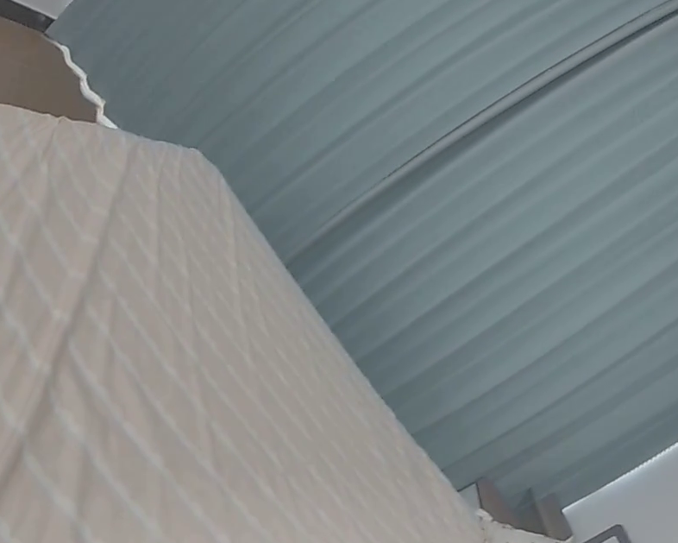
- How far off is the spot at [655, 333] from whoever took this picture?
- 1.6 metres
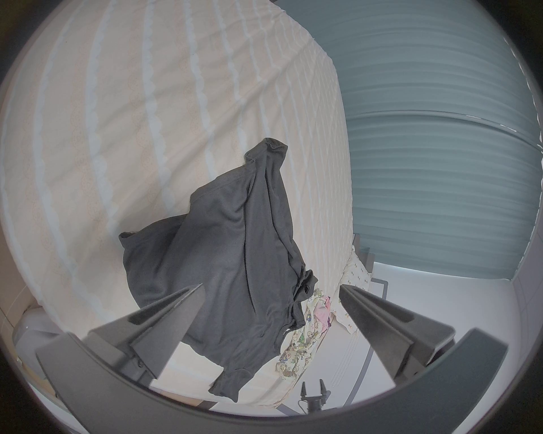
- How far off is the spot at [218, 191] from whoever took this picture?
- 0.2 metres
